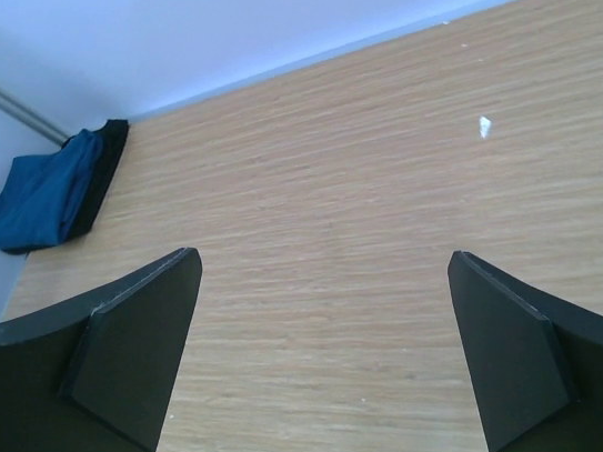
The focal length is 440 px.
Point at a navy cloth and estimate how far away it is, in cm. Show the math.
Location: (34, 210)
Opposite edges: (15, 247), (72, 137)
Size in pixels = √((72 − 15)² + (247 − 137)²) = 124 px
Physical size ≈ 21.2 cm
Depth = focal length × physical size ÷ size in pixels = 440 × 21.2 ÷ 124 = 75.2 cm
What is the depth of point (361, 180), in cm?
51.9
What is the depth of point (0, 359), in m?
0.061
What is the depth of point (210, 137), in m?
0.692
